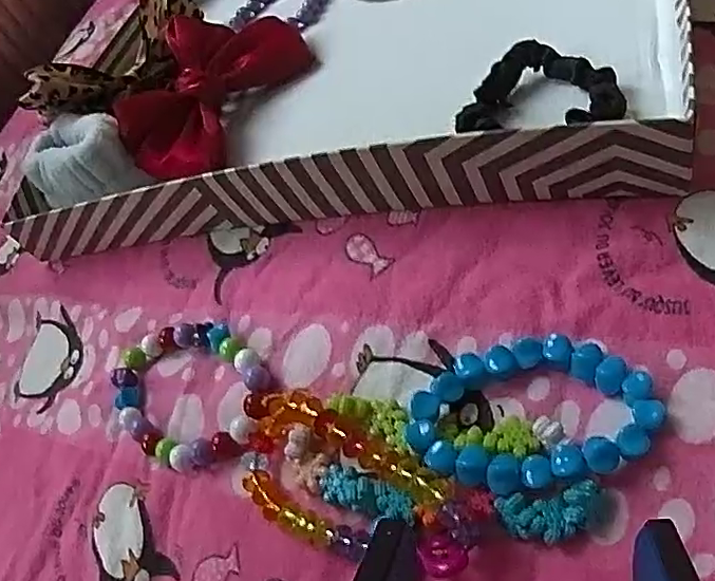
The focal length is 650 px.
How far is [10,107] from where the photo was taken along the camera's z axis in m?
0.617

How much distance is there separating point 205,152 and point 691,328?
0.719ft

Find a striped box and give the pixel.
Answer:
(401, 180)

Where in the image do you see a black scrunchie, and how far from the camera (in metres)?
[539, 82], 0.252 metres

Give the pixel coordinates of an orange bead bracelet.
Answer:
[339,457]

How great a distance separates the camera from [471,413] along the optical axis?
190 mm

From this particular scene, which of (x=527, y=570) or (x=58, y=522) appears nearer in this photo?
(x=527, y=570)

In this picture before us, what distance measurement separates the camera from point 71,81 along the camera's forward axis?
326mm

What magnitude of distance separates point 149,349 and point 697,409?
7.98 inches

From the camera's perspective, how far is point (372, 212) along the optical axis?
249 mm

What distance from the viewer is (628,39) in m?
0.250

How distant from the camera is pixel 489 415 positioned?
18.7cm

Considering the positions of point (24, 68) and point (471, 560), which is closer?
point (471, 560)

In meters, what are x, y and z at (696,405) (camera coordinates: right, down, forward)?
(0.094, 0.031, 0.162)

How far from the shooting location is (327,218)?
0.257 meters

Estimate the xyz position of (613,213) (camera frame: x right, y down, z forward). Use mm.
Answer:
(84, -27, 206)

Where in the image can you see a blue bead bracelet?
[539,412]

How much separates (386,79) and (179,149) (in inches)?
3.95

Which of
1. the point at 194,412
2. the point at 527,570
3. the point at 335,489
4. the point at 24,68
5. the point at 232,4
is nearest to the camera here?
the point at 527,570

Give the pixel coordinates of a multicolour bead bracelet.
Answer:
[187, 394]

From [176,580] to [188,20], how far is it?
0.877ft

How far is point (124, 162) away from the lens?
0.298 meters

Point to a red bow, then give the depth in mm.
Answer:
(213, 77), 312 mm
